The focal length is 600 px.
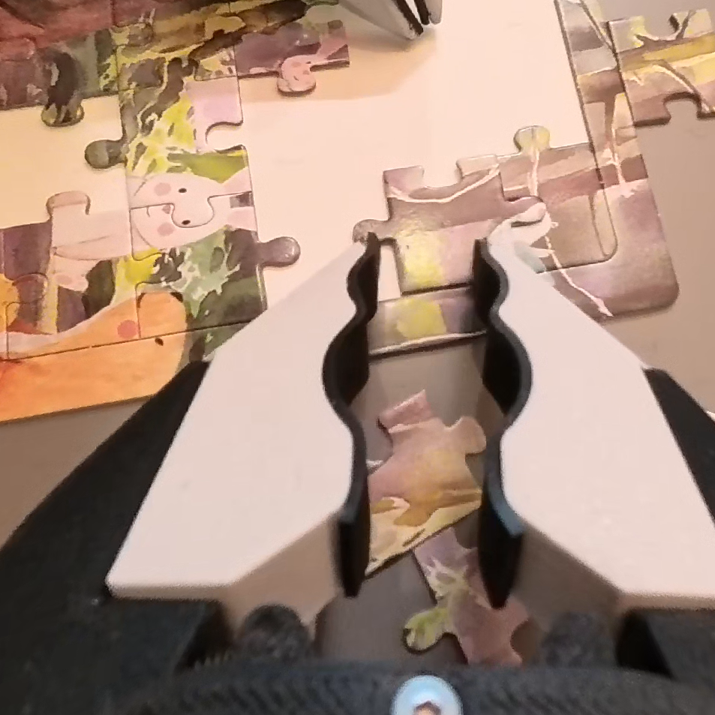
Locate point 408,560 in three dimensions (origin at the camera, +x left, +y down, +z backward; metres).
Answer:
(-0.014, 0.047, -0.148)

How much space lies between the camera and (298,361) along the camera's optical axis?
0.10 meters

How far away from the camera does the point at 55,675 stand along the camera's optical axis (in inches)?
2.49

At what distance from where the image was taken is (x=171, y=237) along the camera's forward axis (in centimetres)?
16.2

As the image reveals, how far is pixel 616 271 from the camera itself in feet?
0.50

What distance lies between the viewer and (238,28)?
168mm

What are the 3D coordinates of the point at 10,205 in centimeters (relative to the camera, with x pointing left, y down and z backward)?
(8.9, -4.2, -16.7)

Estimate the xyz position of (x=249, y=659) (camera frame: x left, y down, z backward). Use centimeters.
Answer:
(0.9, 2.8, -6.2)

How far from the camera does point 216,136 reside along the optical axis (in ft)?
0.54

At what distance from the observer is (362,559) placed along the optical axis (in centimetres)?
8.0

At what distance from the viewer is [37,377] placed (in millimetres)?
160

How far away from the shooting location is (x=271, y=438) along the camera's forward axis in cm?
8.4
